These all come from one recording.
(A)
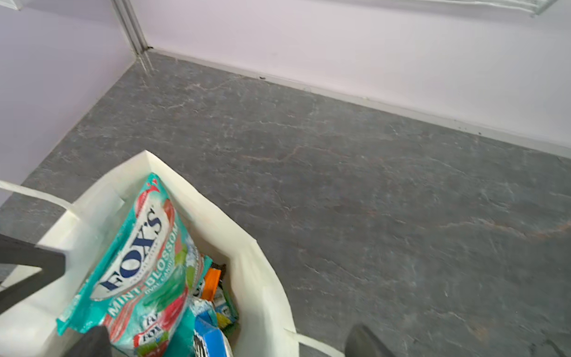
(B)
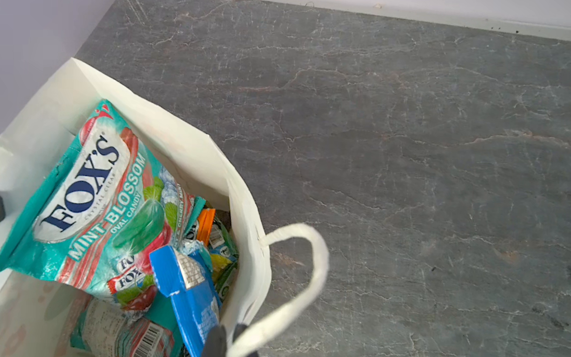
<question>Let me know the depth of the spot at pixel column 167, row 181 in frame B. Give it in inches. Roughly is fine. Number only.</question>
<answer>9</answer>
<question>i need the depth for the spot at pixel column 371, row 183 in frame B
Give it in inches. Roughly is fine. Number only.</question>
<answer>17</answer>
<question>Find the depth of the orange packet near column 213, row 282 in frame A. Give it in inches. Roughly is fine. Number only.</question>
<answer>13</answer>
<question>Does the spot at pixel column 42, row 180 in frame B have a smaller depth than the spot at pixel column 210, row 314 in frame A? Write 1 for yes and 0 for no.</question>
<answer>1</answer>
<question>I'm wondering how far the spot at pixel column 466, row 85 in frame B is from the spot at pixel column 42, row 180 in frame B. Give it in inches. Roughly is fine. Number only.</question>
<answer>20</answer>
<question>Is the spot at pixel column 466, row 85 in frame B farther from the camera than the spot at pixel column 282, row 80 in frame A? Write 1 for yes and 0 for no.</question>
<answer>0</answer>
